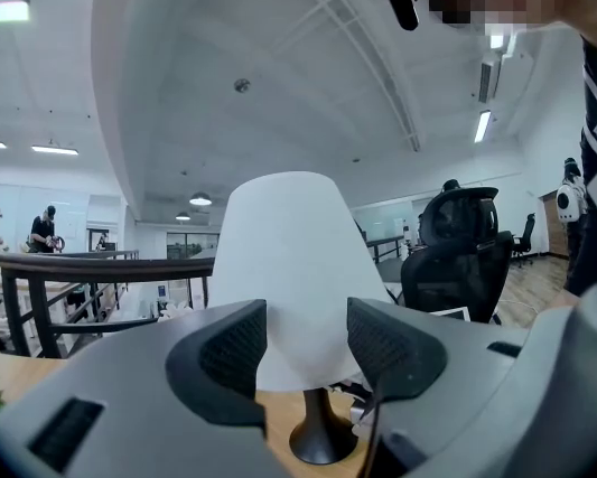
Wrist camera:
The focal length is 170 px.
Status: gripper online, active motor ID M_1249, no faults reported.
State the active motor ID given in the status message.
M_1249

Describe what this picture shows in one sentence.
A gripper reaches around a white-shaded lamp with a dark base on a wooden surface, with railings, office chairs and a person in the bright indoor space behind it.

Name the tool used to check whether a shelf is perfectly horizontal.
A spirit level

Which has the larger distance to the camera, the spot at pixel (448, 251) or the spot at pixel (366, 184)?
The spot at pixel (366, 184) is the more distant one.

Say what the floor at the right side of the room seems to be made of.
It seems to be wood or a wood-look material.

From the camera's viewpoint, is the spot at pixel (178, 219) closer in than the black office chair near (459, 253)? Return a boolean.
false

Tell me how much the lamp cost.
I can't tell the lamp's price from the photo.

